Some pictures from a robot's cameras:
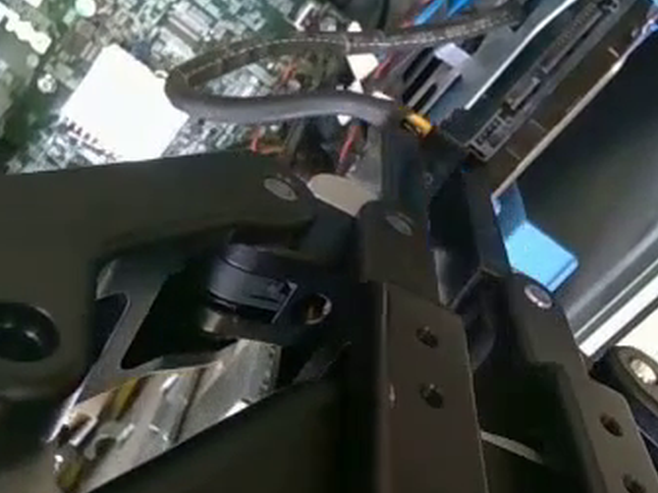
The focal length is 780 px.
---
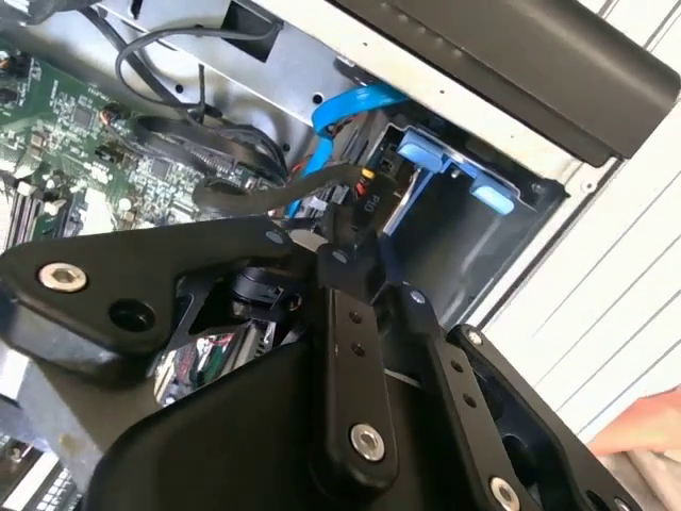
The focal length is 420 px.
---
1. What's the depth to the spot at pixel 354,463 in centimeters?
It's roughly 6 cm from the lens.
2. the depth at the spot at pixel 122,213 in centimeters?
The camera is 32 cm from the spot at pixel 122,213.
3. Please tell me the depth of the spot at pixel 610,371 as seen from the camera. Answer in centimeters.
It's about 38 cm away.
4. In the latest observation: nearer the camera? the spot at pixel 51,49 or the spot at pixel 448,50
The spot at pixel 448,50, it seems.
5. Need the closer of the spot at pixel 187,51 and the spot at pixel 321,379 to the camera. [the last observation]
Pretty sure it's the spot at pixel 321,379.
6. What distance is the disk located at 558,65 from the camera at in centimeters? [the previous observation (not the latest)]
The depth is 20 cm.
